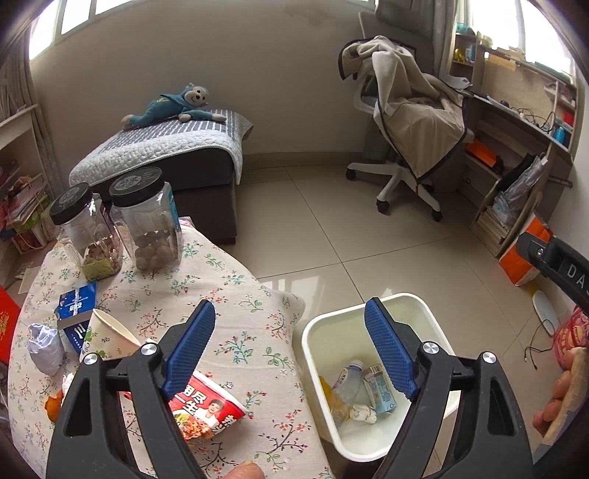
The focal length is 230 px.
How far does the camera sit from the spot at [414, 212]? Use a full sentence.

Judging by eye, the spot at [414, 212] is 101.7 cm from the camera.

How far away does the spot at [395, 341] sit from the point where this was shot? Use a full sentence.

The camera is separated from the spot at [395, 341] by 7.7 cm.

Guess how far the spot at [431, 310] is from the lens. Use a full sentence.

In camera coordinates, the spot at [431, 310] has a depth of 61.6 cm.

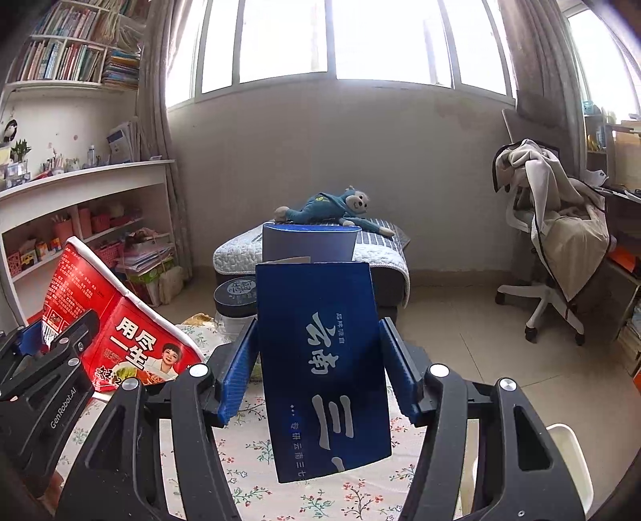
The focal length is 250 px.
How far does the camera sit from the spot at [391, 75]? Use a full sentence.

Judging by eye, the spot at [391, 75] is 94.0 cm from the camera.

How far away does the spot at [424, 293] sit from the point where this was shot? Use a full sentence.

The camera is separated from the spot at [424, 293] by 117.7 cm.

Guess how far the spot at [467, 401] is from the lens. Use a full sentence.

In camera coordinates, the spot at [467, 401] has a depth of 5.7 cm.

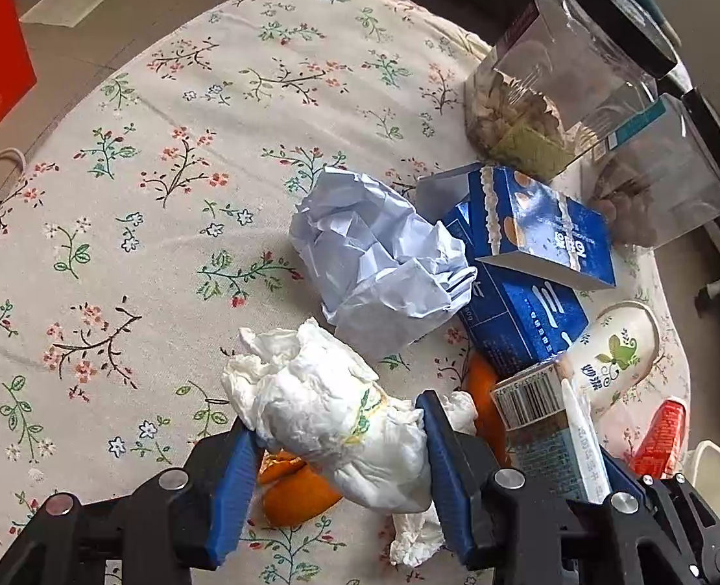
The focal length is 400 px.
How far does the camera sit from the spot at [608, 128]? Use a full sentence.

Judging by eye, the spot at [608, 128] is 23.7 cm from the camera.

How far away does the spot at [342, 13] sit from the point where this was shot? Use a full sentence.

The camera is separated from the spot at [342, 13] by 28.7 cm.

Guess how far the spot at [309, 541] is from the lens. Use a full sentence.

In camera coordinates, the spot at [309, 541] has a depth of 16.9 cm.

